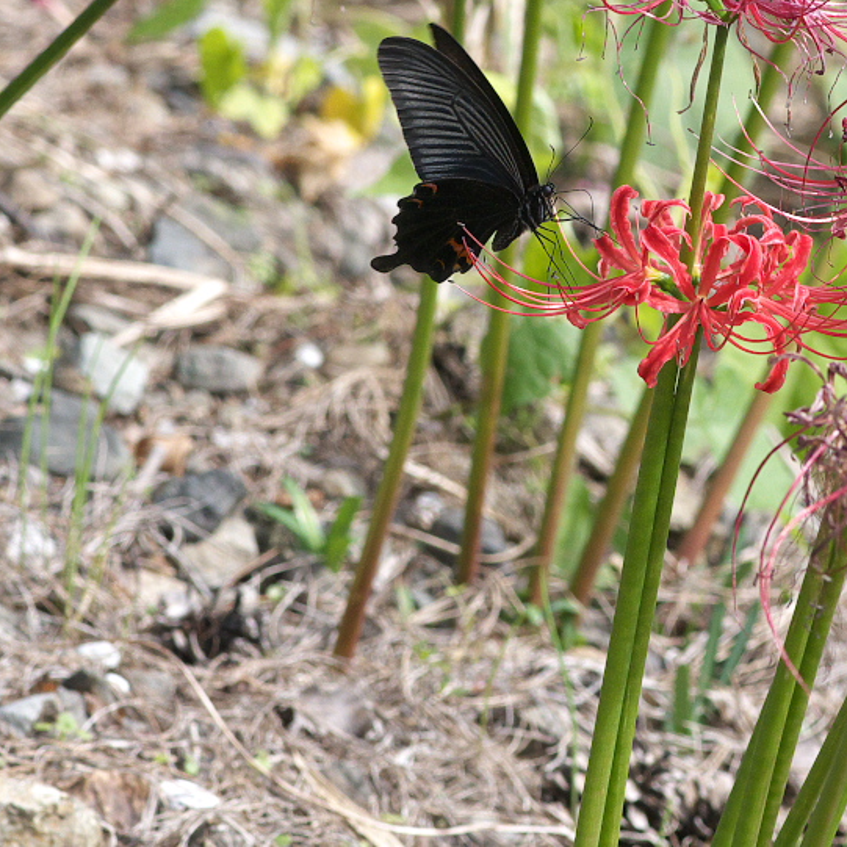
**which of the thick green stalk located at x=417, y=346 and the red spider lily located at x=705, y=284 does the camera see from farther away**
That's the thick green stalk.

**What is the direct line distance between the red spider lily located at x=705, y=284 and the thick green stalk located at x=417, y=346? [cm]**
About 29.8 cm, straight-line.

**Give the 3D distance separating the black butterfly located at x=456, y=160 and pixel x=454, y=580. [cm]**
Straight line: 37.5 cm.

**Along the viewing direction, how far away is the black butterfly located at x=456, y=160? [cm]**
It's 69.0 cm away.

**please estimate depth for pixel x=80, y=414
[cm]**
Around 103.2 cm.

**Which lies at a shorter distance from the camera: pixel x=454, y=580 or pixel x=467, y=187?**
Pixel x=467, y=187 is nearer.

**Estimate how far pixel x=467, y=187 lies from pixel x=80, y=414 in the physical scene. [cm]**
Roughly 40.6 cm.

